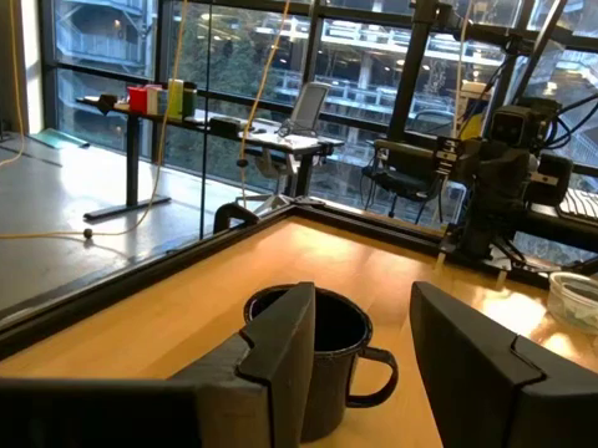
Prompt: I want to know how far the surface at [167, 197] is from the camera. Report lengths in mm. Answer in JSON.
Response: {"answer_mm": 3300}

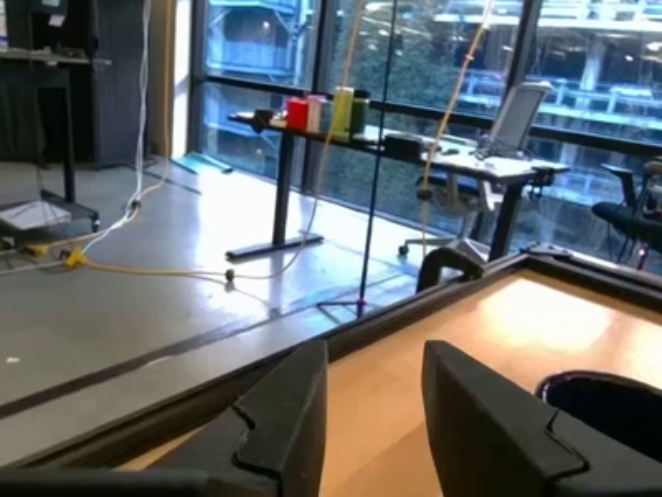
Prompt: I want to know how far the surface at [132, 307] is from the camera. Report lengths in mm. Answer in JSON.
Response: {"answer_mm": 2269}

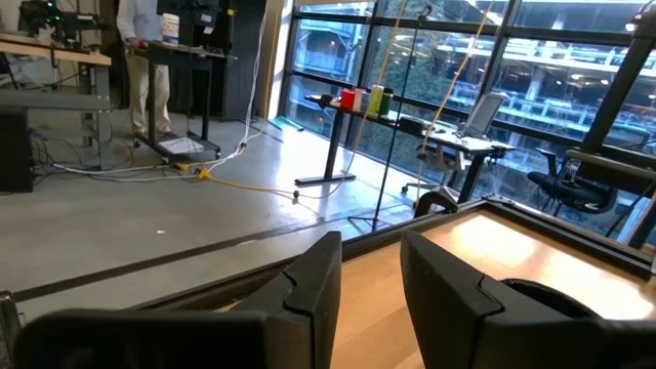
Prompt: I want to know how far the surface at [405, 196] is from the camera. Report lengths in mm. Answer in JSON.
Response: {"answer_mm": 3255}

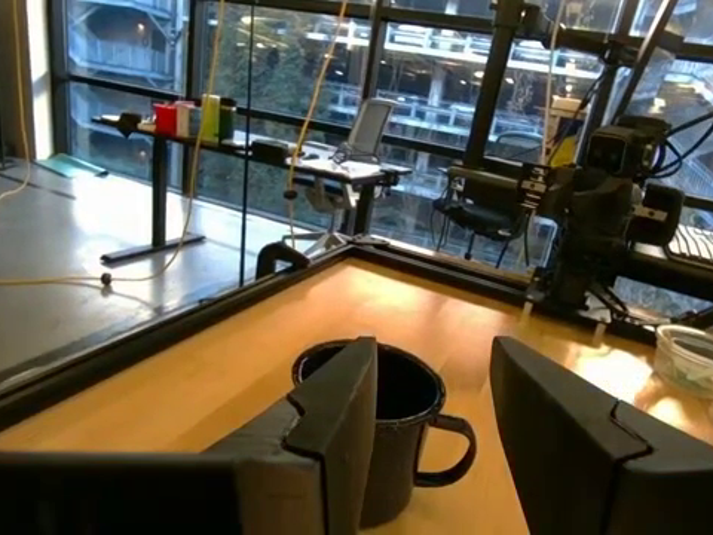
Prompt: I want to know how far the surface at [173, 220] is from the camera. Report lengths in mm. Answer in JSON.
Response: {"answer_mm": 3362}

